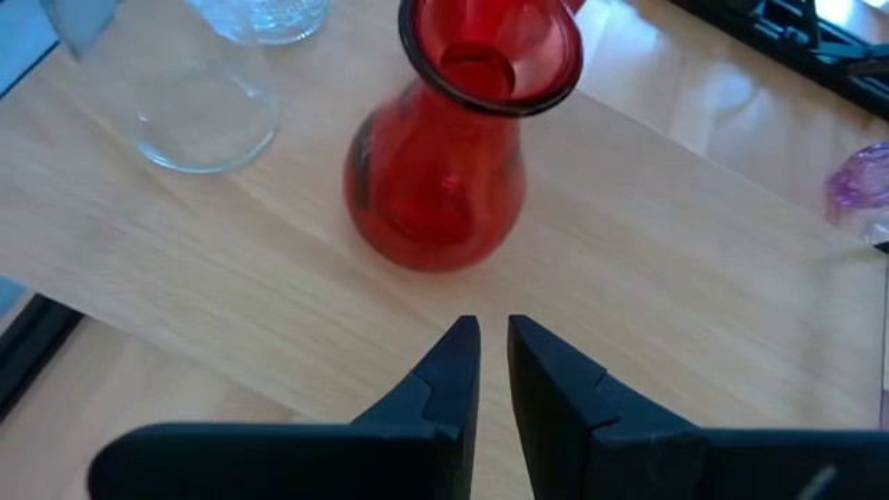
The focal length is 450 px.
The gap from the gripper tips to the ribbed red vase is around 5.3 cm.
